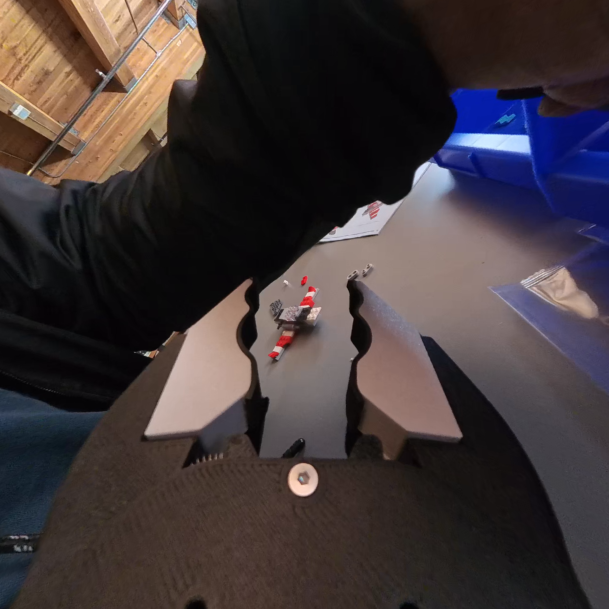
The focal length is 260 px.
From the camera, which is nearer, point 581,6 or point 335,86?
point 581,6

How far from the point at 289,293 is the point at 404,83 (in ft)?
1.226

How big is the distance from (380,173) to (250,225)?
0.071 metres

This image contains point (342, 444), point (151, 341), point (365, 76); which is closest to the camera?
point (365, 76)

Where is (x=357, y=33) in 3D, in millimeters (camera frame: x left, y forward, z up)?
(-14, 65, 69)

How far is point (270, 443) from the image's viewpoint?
0.232m

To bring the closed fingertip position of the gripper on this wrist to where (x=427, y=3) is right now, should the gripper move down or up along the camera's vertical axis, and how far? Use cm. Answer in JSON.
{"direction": "up", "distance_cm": 5.4}

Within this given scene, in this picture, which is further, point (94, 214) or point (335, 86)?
point (94, 214)

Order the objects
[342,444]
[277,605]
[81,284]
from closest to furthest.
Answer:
[277,605], [342,444], [81,284]

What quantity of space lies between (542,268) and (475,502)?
0.501 feet

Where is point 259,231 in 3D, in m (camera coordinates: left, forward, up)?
(0.025, 0.140, 0.040)

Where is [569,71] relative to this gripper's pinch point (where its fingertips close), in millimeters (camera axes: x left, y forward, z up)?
(-60, -96, 37)

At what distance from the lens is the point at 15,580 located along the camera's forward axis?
0.437ft

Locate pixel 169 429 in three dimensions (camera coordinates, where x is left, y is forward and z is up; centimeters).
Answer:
(3.3, 6.2, -3.1)

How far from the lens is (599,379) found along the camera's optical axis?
103 millimetres

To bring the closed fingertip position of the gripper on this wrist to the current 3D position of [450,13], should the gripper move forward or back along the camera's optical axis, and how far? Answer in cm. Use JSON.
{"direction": "back", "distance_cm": 9.6}

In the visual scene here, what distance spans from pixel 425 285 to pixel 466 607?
19.6 centimetres

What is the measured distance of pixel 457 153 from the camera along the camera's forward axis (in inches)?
8.13

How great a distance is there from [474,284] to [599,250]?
0.058 metres

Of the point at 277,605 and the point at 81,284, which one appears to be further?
the point at 81,284

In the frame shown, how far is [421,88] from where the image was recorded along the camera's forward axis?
0.240 feet

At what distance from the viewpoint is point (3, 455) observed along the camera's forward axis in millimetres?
167

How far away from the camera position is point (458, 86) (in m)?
0.075

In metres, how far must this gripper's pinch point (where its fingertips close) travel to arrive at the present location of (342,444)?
0.116

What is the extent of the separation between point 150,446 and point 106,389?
9.64 inches

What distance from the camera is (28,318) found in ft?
0.701

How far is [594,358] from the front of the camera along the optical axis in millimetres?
107
